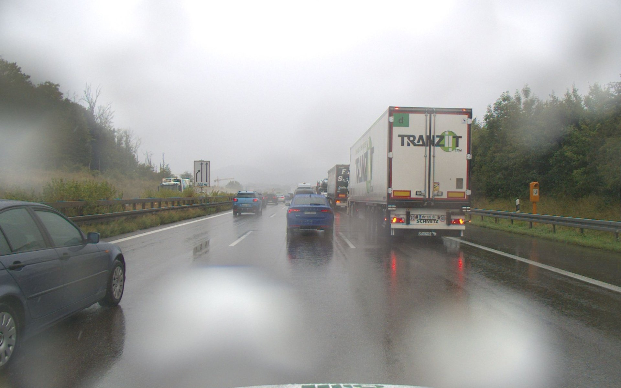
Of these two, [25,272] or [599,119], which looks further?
[599,119]

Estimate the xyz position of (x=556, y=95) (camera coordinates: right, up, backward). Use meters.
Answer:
(13.15, 4.97, -28.57)

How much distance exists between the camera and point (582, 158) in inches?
991

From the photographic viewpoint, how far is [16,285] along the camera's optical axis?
442 centimetres

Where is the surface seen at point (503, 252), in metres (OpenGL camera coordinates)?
(5.04, -1.57, -14.02)

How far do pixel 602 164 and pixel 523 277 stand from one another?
432 inches

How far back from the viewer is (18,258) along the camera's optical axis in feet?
14.7

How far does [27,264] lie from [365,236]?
475 inches

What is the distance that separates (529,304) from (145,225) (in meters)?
17.3

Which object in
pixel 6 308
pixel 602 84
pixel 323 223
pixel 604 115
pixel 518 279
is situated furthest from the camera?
pixel 602 84

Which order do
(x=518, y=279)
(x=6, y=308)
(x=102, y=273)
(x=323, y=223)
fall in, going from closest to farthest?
1. (x=6, y=308)
2. (x=102, y=273)
3. (x=518, y=279)
4. (x=323, y=223)

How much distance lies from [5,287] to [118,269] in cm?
253

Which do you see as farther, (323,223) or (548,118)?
(548,118)

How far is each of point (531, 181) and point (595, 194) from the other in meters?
4.57

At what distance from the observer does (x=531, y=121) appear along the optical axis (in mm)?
30185

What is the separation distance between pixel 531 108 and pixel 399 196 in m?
25.5

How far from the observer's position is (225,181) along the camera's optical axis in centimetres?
4182

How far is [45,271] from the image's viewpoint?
4952mm

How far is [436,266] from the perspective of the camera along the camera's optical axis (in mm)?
39801

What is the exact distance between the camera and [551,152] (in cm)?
2833

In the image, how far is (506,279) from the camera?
50.9 feet

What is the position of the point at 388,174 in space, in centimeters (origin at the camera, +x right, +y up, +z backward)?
(225, 47, -1602)

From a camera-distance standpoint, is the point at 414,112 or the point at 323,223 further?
the point at 323,223
